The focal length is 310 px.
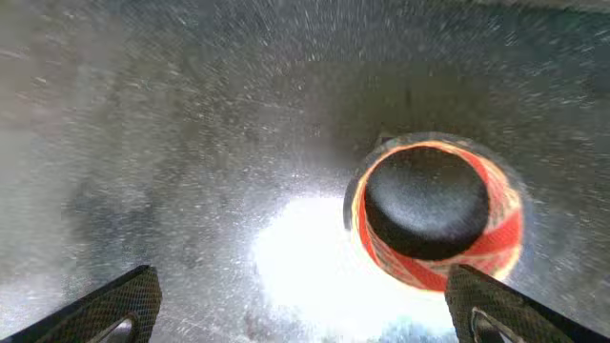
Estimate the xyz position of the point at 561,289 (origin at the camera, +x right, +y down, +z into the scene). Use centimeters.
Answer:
(15.8, 7.0, 19.0)

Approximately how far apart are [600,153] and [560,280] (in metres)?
0.08

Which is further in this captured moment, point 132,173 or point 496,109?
point 132,173

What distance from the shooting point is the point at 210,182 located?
26.2 centimetres

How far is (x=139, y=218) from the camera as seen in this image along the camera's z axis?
0.28m

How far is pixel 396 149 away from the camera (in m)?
0.17

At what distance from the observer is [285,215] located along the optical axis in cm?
24.2

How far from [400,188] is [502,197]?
2.56 inches

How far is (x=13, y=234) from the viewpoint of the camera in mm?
332

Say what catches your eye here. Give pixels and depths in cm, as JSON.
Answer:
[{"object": "red-and-white striped tape roll", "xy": [434, 272], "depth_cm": 18.0}]

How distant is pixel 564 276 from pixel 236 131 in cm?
24.4

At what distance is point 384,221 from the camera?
221 mm

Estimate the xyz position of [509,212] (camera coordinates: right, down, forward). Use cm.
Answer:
(10.7, 2.0, 16.1)

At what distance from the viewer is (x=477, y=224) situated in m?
0.20

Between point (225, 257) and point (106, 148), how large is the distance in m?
0.16

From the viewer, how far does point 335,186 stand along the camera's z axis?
230 mm

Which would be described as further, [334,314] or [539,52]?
[334,314]

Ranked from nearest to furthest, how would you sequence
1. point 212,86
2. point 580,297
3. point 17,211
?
1. point 580,297
2. point 212,86
3. point 17,211
